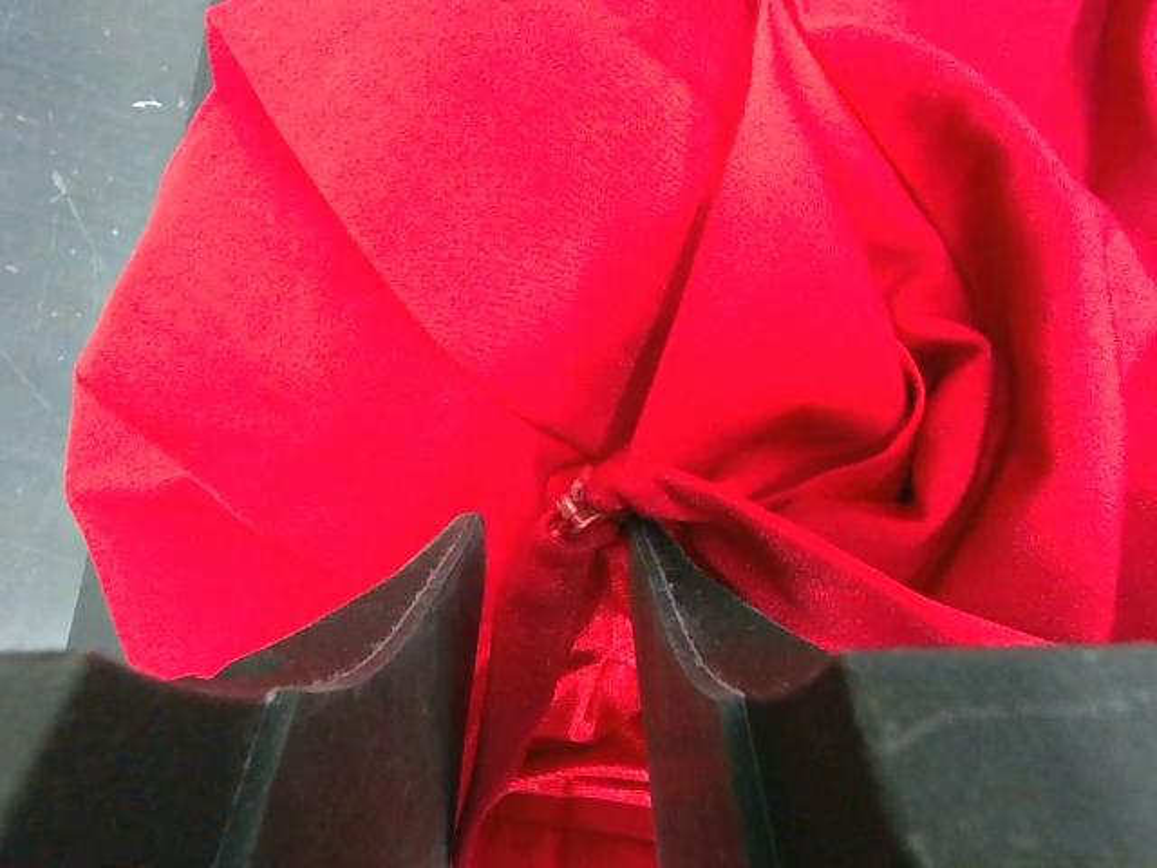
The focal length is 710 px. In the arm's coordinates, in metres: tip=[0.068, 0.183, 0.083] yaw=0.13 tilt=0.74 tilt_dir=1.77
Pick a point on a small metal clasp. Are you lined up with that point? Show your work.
Small metal clasp: pixel (579, 510)
Going straight down, the gripper lands at: (554, 531)
Error right in the picture ≈ 0.006 m
Error up in the picture ≈ 0.004 m
Picture right, in the arm's axes = (cos(yaw), sin(yaw)) = (cos(0.13), sin(0.13)) = (0.992, 0.130)
Picture up, in the arm's axes = (-sin(yaw), cos(yaw)) = (-0.130, 0.992)
Move = error right × picture right + error up × picture up = 0.006 × (0.992, 0.130) + 0.004 × (-0.130, 0.992) = (0.005, 0.005) m
Goal = tip + move = (0.068, 0.183) + (0.005, 0.005) = (0.073, 0.188) m
Distance to move = √(0.005² + 0.005²) = 0.007 m
Lined up (within 0.02 m)? 0.007 < 0.02, so yes
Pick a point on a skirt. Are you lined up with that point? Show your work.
Skirt: pixel (452, 272)
Going straight down, the gripper lands at: (554, 531)
Error right in the picture ≈ -0.022 m
Error up in the picture ≈ 0.054 m
Picture right, in the arm's axes = (cos(yaw), sin(yaw)) = (cos(0.13), sin(0.13)) = (0.992, 0.130)
Picture up, in the arm's axes = (-sin(yaw), cos(yaw)) = (-0.130, 0.992)
Move = error right × picture right + error up × picture up = -0.022 × (0.992, 0.130) + 0.054 × (-0.130, 0.992) = (-0.029, 0.051) m
Goal = tip + move = (0.068, 0.183) + (-0.029, 0.051) = (0.039, 0.234) m
Distance to move = √((-0.029)² + 0.051²) = 0.059 m
Lined up (within 0.02 m)? 0.059 ≥ 0.02, so no
